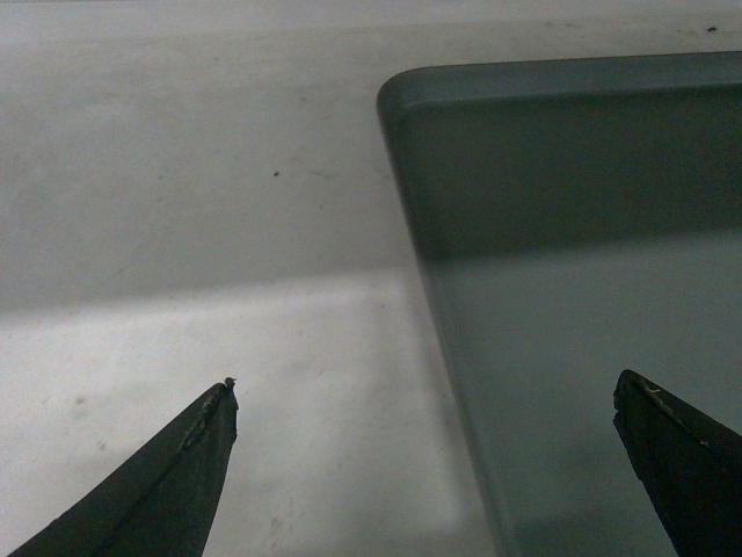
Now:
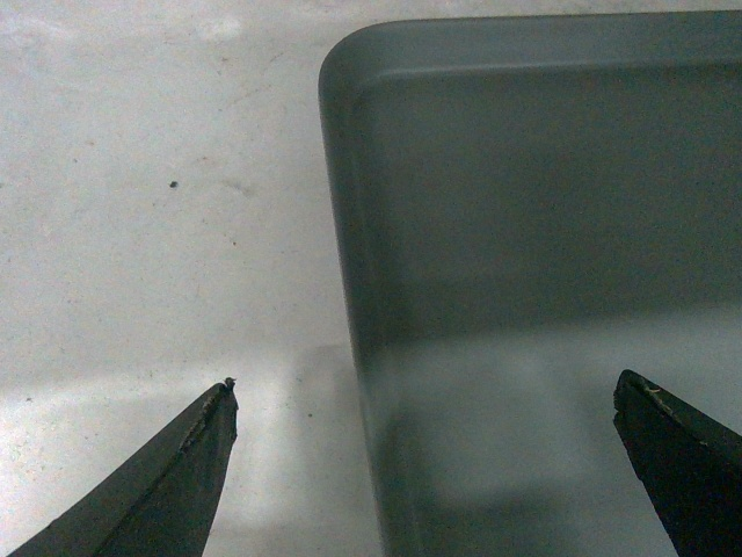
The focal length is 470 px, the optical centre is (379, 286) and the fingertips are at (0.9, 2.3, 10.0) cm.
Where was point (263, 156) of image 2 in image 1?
[337, 156]
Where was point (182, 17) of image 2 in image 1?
[272, 75]
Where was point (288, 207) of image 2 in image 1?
[357, 186]
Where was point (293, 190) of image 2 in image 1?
[360, 176]
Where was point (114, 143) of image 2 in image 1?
[232, 151]
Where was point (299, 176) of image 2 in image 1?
[364, 168]
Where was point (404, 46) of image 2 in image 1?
[429, 84]
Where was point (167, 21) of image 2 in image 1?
[261, 77]
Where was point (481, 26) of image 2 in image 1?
[482, 69]
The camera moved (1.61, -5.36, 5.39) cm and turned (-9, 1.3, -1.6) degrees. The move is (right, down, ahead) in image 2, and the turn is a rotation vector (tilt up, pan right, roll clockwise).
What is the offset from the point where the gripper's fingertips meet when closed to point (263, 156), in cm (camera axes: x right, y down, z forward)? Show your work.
Same point in image 1: (337, 156)
Lens distortion: small
Without the rotation = (337, 156) rotated by (9, -1.3, 1.6) degrees = (328, 70)
Shift in y = 70 − 156 = -86 px
Pixels from centre = 70 − 286 = -216 px
Depth = (focal length × move down − pixels from centre × move ahead) / shift = (470 × (-5.36) − (-216) × 5.39) / (-86) = (-2519.2 − (-1164.24)) / (-86) = -1354.96 / (-86) = 15.8 cm
Right of the camera = (x − centre x) × depth / focal length = (263 − 379) × 15.8 / 470 = -3.9 cm
Down from the camera = (y − centre y) × depth / focal length = (156 − 286) × 15.8 / 470 = -4.4 cm
Offset = (right, down, depth) − fingertips = (-3.9, -4.4, 15.8) − (0.9, 2.3, 10.0) = (-4.8, -6.7, 5.8) cm
If I closed now, would that point be between the fingertips? no
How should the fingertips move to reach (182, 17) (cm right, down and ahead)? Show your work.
Same point in image 1: (272, 75)
Lens distortion: small
Without the rotation = (272, 75) rotated by (9, -1.3, 1.6) degrees = (258, -26)
Shift in x = 258 − 182 = 76 px
Pixels from centre = 258 − 379 = -121 px
Depth = (focal length × move right − pixels from centre × move ahead) / shift = (470 × 1.61 − (-121) × 5.39) / 76 = (756.7 − (-652.19)) / 76 = 1408.89 / 76 = 18.5 cm
Right of the camera = (x − centre x) × depth / focal length = (182 − 379) × 18.5 / 470 = -7.8 cm
Down from the camera = (y − centre y) × depth / focal length = (17 − 286) × 18.5 / 470 = -10.6 cm
Offset = (right, down, depth) − fingertips = (-7.8, -10.6, 18.5) − (0.9, 2.3, 10.0) = (-8.7, -12.9, 8.5) cm
If I closed now, would that point be between the fingertips? no
